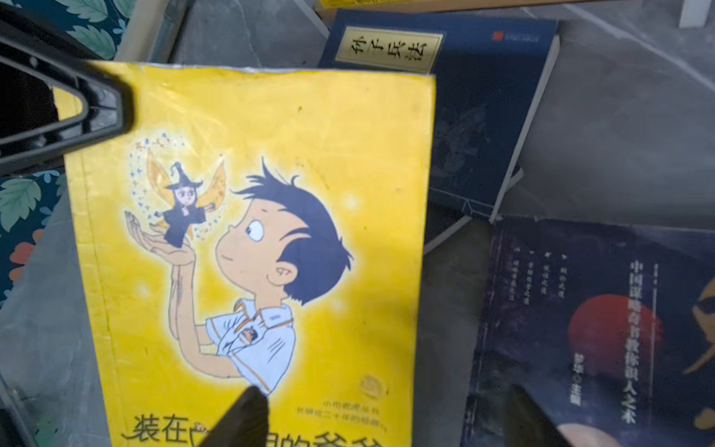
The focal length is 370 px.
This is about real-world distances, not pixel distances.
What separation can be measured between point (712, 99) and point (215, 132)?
25.4cm

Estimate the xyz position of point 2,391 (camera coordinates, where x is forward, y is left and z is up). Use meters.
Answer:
(0.485, 0.421, -0.184)

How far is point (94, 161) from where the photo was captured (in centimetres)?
14.8

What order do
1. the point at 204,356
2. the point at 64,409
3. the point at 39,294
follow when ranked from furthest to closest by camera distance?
the point at 39,294 > the point at 64,409 > the point at 204,356

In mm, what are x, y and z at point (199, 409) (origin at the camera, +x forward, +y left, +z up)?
(168, 66, -73)

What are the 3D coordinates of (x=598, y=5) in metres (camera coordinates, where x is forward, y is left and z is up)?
(0.233, -0.166, 0.141)

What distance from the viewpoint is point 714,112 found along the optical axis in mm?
185

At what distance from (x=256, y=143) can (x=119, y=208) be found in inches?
2.57

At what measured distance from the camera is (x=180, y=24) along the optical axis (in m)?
0.538

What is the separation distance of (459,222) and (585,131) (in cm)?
9.3

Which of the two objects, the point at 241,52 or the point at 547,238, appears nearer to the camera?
the point at 547,238

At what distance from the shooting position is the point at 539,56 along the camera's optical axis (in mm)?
222

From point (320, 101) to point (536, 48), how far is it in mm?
177

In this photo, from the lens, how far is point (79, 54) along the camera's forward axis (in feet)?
0.493

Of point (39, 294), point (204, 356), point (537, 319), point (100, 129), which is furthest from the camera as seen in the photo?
point (39, 294)

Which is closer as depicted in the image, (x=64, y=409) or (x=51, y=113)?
(x=51, y=113)

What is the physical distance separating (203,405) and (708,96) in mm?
294

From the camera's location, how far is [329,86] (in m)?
0.119

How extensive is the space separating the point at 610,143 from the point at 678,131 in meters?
0.033

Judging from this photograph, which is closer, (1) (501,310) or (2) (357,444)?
(2) (357,444)

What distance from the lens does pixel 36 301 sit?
0.514m

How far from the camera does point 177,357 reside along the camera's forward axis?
16.4 centimetres

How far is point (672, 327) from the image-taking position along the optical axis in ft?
0.529
